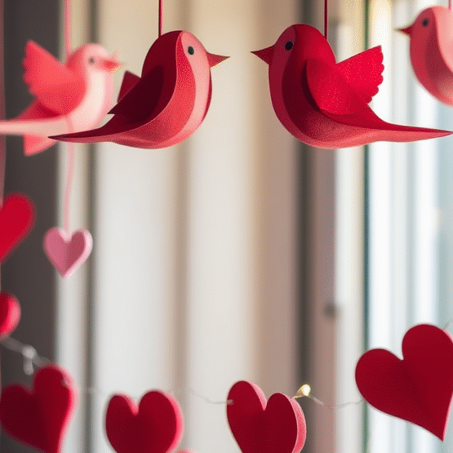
- Camera distance of the paper craft decoration near (330,94) in mm?
- Around 867 millimeters.
- Need depth of point (401,383) from the camera. Use mm.
- Around 918 millimeters.
- How far does the camera sit from point (163,66) in mm?
- Around 884 millimeters.
- what depth is point (447,71) at
Use mm.
- Around 899 millimeters.
- Estimate depth: point (158,415). Use mm.
- Around 1033 millimeters.
- Please determine how far apart point (447,71) and the paper craft decoration near (330,94) are. Use mm.
- Around 79 millimeters.
